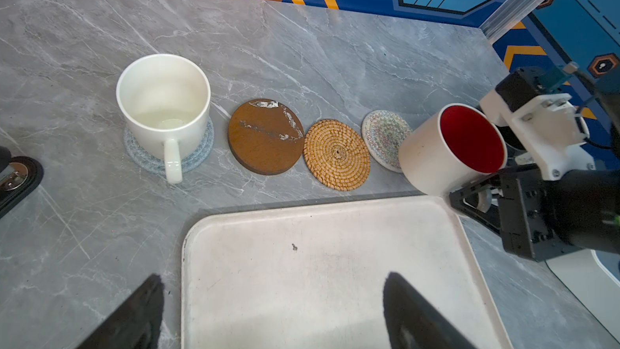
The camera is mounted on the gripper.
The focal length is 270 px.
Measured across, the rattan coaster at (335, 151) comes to 10.7 cm.
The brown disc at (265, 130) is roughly 10.7 cm across.
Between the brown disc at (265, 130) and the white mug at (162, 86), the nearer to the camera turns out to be the white mug.
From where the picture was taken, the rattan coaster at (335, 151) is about 39.4 cm away.
